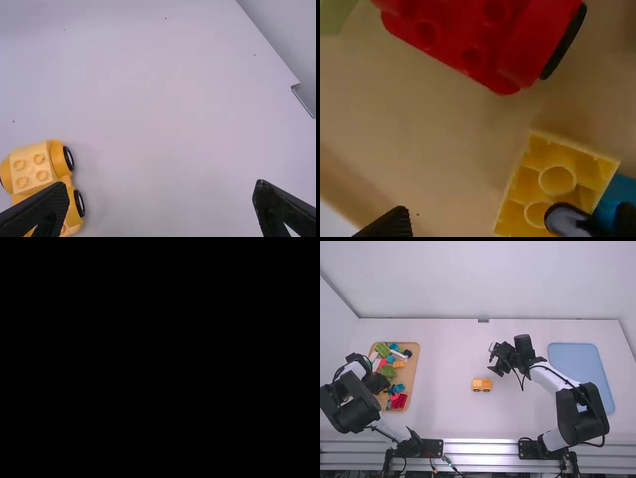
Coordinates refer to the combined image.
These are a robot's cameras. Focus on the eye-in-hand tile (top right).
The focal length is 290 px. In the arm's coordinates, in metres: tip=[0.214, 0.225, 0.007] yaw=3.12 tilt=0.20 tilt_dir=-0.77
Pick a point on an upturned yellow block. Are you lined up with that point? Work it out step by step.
Upturned yellow block: pixel (520, 205)
Spot straight below the gripper: (517, 195)
Offset right in the image ≈ 0.000 m
Offset up in the image ≈ -0.008 m
Image right, in the arm's axes = (cos(yaw), sin(yaw)) = (cos(3.12), sin(3.12)) = (-1.000, 0.022)
Image up, in the arm's axes = (-sin(yaw), cos(yaw)) = (-0.022, -1.000)
Move = offset right * image right + offset up * image up = 0.000 * (-1.000, 0.022) + (-0.008) * (-0.022, -1.000) = (0.000, 0.008) m
Target = tip + move = (0.214, 0.225) + (0.000, 0.008) = (0.214, 0.233) m
Length of the move = sqrt(0.000^2 + 0.008^2) = 0.008 m
Lined up (within 0.02 m)? 0.008 < 0.02, so yes
